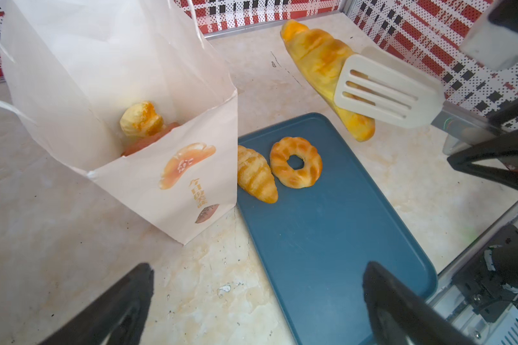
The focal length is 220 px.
Q: How much should the hand move up or down, in its own frame, to line up with the white paper bag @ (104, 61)?
A. up by 5.9 centimetres
B. down by 5.9 centimetres
A: A
Q: The gripper needs to line up with the striped croissant; what side-to-side move does that take?
A: Right by 0.2 centimetres
Q: Compute the lateral displacement of the white paper bag from the center of the fingertips.
A. left by 19.8 centimetres
B. right by 19.8 centimetres
A: A
Q: How much reach is still needed along the approach axis to get level with the striped croissant?
A. 6.5 centimetres
B. 52.1 centimetres
C. 13.0 centimetres
D. 26.1 centimetres
A: D
